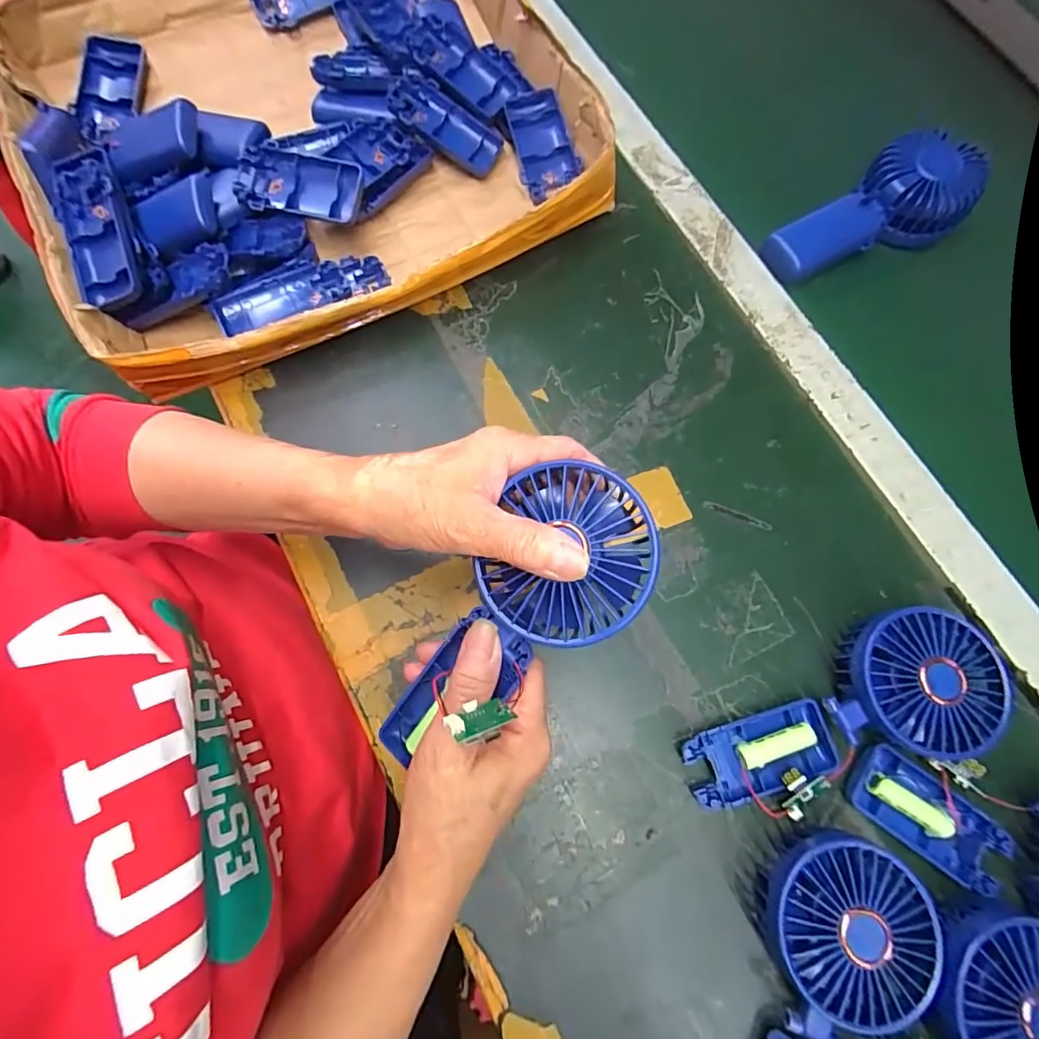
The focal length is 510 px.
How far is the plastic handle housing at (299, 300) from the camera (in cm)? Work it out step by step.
Opposite edges: (215, 318), (383, 264)
True size ≈ 13.6 cm
Apparent size = √((383 − 215)² + (318 − 264)²) = 176 px
Distance from the camera = focal length × true size ÷ apparent size = 510 × 13.6 ÷ 176 = 39.4 cm
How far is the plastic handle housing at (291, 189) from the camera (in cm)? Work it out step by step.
Opposite edges: (238, 174), (362, 196)
True size ≈ 9.6 cm
Apparent size = √((362 − 238)² + (196 − 174)²) = 126 px
Distance from the camera = focal length × true size ÷ apparent size = 510 × 9.6 ÷ 126 = 38.9 cm
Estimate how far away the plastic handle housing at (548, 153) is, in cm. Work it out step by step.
Opposite edges: (519, 95), (556, 190)
True size ≈ 8.6 cm
Apparent size = √((556 − 519)² + (190 − 95)²) = 102 px
Distance from the camera = focal length × true size ÷ apparent size = 510 × 8.6 ÷ 102 = 43.0 cm
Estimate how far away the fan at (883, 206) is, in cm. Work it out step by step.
Opposite edges: (788, 285), (972, 144)
True size ≈ 18.8 cm
Apparent size = √((972 − 788)² + (285 − 144)²) = 232 px
Distance from the camera = focal length × true size ÷ apparent size = 510 × 18.8 ÷ 232 = 41.3 cm
